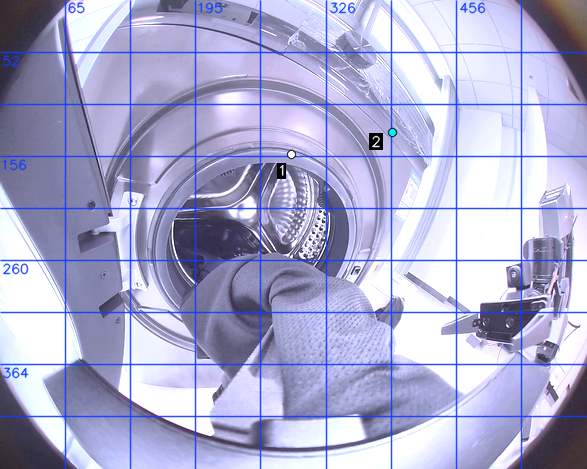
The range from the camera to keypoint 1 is 0.171 m.
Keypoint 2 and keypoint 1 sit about 0.187 m from each other.
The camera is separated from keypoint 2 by 0.209 m.
